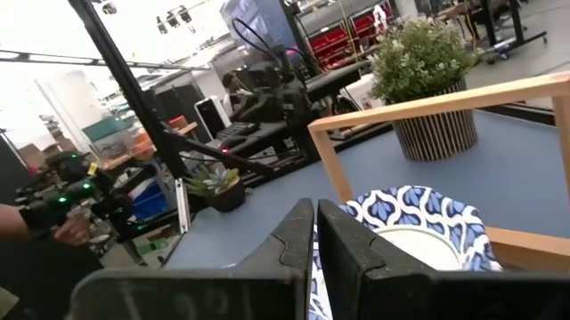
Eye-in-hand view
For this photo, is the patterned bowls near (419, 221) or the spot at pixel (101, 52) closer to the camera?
The patterned bowls near (419, 221)

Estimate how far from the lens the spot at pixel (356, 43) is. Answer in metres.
3.23 meters

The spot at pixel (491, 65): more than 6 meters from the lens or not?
No

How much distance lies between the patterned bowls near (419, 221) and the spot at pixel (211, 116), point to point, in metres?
2.27 meters

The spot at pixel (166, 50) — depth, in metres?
3.40 meters

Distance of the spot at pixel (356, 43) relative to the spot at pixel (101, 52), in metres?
3.06 meters

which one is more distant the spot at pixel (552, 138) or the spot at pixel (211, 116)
The spot at pixel (211, 116)

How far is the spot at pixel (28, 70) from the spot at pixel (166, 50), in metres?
1.35 meters

